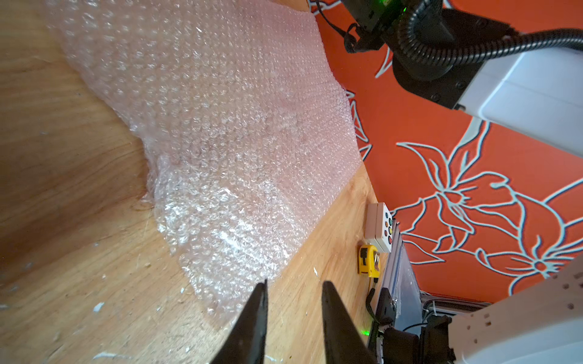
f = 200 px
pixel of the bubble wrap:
column 227, row 126
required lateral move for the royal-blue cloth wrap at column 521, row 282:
not in frame
